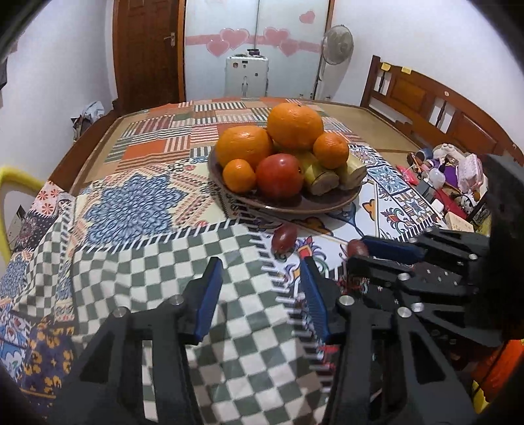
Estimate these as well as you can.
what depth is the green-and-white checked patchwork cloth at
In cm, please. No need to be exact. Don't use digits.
Sixteen centimetres.
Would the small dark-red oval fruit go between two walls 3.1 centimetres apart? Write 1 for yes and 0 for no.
1
